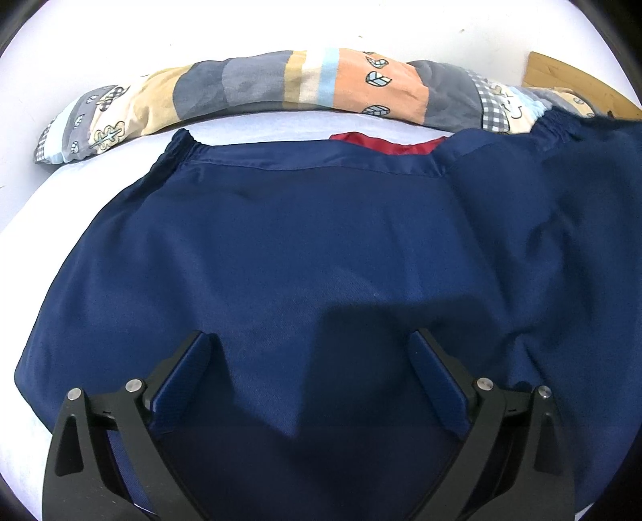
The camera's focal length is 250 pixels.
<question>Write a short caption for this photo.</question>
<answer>Robot gripper over folded fabric items</answer>
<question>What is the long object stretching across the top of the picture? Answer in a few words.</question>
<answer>A patchwork-patterned bolster</answer>
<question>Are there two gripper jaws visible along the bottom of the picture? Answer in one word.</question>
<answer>Yes</answer>
<question>Of point (405, 103) and point (150, 264), is the latter farther from the camera?</question>
<answer>No</answer>
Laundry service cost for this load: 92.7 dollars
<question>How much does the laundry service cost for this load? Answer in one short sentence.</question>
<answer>The laundry service costs 92.7 dollars.</answer>
